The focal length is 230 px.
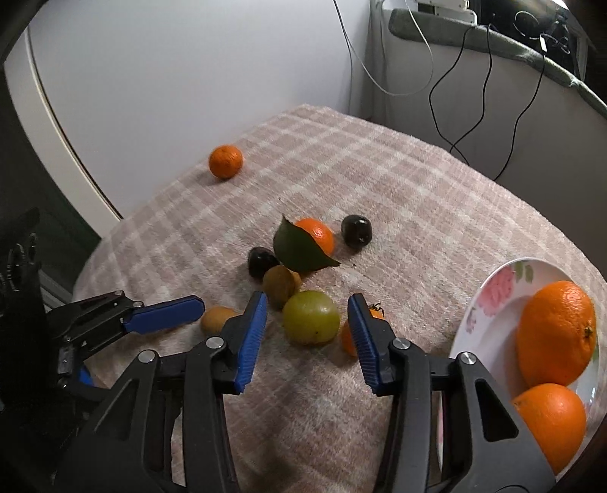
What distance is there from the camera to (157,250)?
195 millimetres

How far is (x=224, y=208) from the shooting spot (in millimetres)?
217

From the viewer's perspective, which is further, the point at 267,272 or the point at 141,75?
the point at 141,75

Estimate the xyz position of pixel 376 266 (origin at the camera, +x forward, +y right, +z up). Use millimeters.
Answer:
(164, 52, -20)

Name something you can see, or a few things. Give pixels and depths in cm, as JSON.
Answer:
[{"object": "plate", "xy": [493, 288], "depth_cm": 10.8}, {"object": "green fruit", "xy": [310, 316], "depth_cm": 12.3}]

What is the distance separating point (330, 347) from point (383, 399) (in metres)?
0.047

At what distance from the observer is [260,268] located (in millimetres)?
160

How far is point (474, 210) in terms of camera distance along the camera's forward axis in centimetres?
18.3

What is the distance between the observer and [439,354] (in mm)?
119

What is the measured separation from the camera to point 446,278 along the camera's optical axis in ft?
0.490

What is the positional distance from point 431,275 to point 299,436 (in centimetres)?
14.0

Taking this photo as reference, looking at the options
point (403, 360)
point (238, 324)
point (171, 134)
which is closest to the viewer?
point (403, 360)

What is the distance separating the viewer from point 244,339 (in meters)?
0.081

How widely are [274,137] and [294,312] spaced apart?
0.245 m

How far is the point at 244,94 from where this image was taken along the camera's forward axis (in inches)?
11.72

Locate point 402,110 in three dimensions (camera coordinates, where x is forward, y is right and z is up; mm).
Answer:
(477, 241, 318)

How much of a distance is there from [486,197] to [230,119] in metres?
0.355

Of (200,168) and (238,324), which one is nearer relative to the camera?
(238,324)
